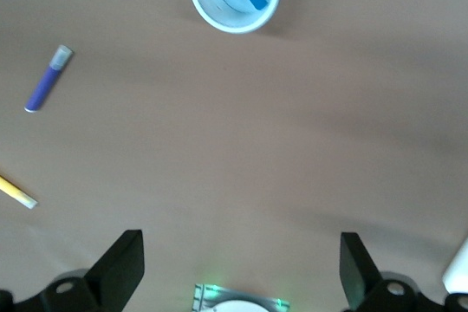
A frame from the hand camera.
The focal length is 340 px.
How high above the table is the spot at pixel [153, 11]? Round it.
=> About 0.00 m
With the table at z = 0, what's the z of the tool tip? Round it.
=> About 0.33 m
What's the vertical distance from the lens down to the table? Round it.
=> About 0.45 m
